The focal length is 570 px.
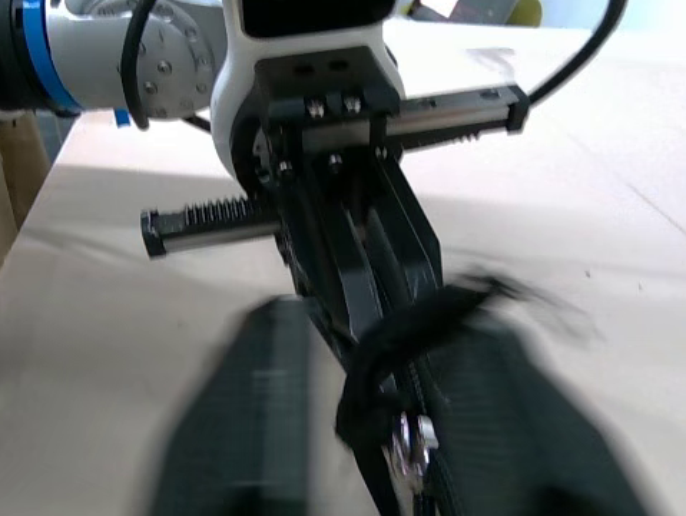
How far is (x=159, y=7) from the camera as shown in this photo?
0.213 meters

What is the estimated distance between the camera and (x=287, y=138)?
155 millimetres

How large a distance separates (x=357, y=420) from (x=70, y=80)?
0.205 meters

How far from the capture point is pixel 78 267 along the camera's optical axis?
273 millimetres

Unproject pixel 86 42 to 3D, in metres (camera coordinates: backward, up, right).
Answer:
(-0.218, 0.086, -0.102)

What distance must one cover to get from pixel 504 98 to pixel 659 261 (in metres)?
0.215

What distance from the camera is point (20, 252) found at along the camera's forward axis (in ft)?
0.909

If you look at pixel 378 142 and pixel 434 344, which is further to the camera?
pixel 378 142

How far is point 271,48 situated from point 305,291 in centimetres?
7.1

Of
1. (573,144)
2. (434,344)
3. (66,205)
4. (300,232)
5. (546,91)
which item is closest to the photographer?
(434,344)

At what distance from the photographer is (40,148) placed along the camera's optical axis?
2.420 feet

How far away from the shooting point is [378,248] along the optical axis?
14.8cm

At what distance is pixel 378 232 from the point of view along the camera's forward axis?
14.9 centimetres

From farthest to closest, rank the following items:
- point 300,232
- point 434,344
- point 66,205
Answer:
point 66,205 → point 300,232 → point 434,344

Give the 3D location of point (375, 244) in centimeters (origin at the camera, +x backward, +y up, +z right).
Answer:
(-15.0, 0.4, 0.8)

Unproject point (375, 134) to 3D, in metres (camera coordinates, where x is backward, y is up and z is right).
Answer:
(-0.162, 0.035, 0.009)

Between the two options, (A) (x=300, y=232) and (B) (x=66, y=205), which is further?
(B) (x=66, y=205)

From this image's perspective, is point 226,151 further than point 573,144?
No

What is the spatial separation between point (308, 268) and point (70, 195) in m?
0.240

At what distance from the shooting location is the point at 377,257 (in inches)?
5.85

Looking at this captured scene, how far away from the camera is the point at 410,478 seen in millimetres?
86

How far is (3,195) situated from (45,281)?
0.515 m

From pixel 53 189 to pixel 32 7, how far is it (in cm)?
13.5
